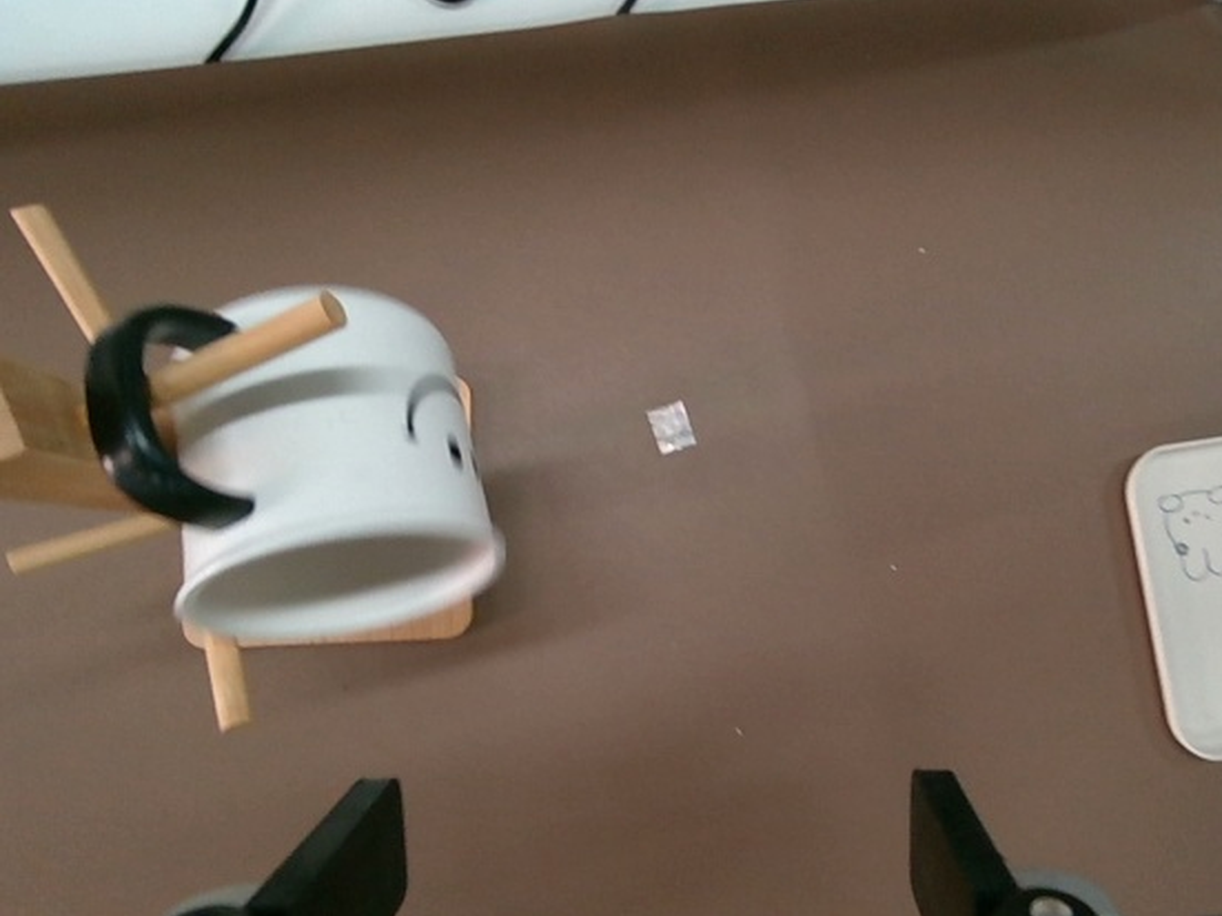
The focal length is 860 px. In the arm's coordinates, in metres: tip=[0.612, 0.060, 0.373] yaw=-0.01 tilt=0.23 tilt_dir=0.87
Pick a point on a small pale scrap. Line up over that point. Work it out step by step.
Small pale scrap: pixel (673, 431)
Where the gripper would land: (612, 625)
Gap right in the image ≈ 0.039 m
Gap up in the image ≈ 0.122 m
Image right, in the arm's axes = (cos(yaw), sin(yaw)) = (cos(-0.01), sin(-0.01)) = (1.000, -0.010)
Image up, in the arm's axes = (-sin(yaw), cos(yaw)) = (0.010, 1.000)
Move = gap right * image right + gap up * image up = 0.039 * (1.000, -0.010) + 0.122 * (0.010, 1.000) = (0.040, 0.122) m
Target = tip + move = (0.612, 0.060) + (0.040, 0.122) = (0.652, 0.182) m
Distance to move = sqrt(0.040^2 + 0.122^2) = 0.128 m
Lined up already (within 0.02 m)? 0.128 >= 0.02, so no
